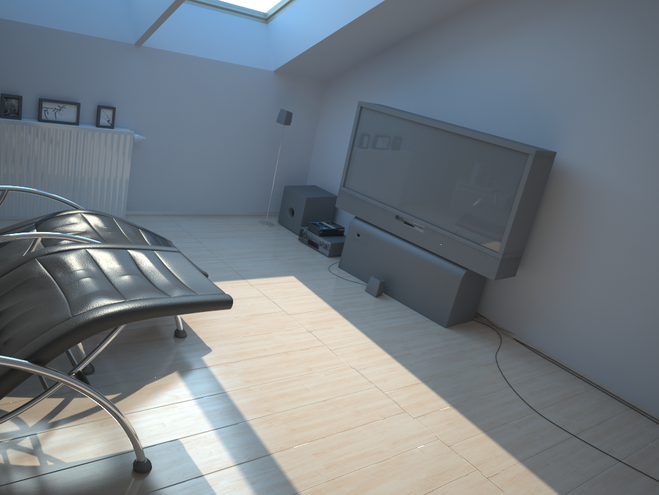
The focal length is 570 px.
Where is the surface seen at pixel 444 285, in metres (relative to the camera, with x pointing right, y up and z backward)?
(0.87, -0.29, -4.34)

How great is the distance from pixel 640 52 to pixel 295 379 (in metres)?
2.98

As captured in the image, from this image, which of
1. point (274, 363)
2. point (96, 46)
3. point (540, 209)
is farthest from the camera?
point (96, 46)

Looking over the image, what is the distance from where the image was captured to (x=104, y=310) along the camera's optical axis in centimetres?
205

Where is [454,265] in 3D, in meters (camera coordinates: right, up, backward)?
(0.94, -0.14, -4.31)

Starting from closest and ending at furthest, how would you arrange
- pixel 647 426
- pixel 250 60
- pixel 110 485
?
pixel 110 485, pixel 647 426, pixel 250 60

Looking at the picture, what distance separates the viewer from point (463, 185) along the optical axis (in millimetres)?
4216

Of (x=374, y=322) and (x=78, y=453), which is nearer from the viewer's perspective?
(x=78, y=453)

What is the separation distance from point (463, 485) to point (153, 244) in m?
2.25

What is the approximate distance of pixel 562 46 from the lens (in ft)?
13.3

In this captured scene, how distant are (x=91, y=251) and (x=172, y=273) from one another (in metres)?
0.37

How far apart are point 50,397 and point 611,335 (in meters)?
3.42

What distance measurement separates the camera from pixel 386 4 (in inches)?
177

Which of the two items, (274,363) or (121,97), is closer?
(274,363)

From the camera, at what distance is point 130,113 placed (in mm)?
4939

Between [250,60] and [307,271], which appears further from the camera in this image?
[250,60]

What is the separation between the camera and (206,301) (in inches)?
90.9

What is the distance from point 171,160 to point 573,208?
11.5 feet

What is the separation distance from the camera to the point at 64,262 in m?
2.40

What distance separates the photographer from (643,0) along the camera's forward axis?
362 cm

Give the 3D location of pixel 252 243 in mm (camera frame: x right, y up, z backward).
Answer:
(-709, 39, -5264)

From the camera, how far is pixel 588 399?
373 cm

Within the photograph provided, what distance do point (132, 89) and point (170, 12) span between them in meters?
0.87
